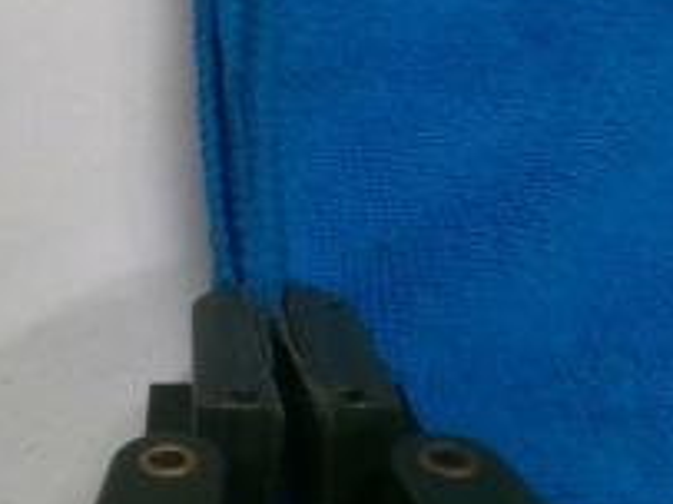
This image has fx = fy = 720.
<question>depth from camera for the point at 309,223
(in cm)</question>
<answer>approx. 11 cm</answer>
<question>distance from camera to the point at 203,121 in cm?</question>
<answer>approx. 12 cm</answer>
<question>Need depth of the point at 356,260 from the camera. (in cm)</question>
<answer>approx. 11 cm</answer>
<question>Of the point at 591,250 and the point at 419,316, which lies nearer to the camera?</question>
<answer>the point at 419,316</answer>
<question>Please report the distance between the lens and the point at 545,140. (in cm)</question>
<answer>approx. 14 cm</answer>
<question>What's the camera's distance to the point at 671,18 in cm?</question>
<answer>approx. 18 cm</answer>
